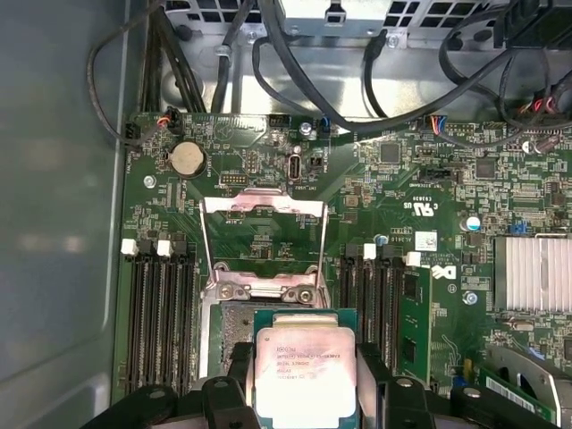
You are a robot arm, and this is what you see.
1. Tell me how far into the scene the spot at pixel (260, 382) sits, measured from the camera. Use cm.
14.9 centimeters
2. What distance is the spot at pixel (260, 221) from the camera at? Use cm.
21.4 centimeters
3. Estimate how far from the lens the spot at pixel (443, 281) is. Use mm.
210 millimeters
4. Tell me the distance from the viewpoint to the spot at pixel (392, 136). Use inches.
8.5 inches
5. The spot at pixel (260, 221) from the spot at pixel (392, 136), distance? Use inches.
3.8 inches
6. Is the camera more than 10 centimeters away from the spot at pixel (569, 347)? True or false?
True
